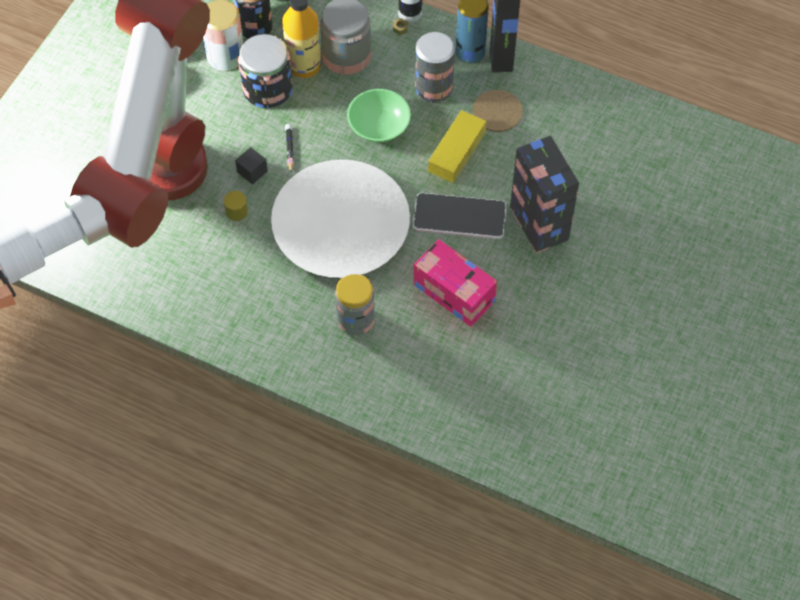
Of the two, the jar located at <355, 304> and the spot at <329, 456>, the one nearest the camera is the jar located at <355, 304>.
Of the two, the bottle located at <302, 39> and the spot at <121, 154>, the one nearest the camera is the spot at <121, 154>.
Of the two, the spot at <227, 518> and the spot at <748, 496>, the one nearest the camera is the spot at <748, 496>.
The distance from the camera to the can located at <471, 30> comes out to two hundred seventy-six centimetres.
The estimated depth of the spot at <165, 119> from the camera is two hundred fifty-seven centimetres.
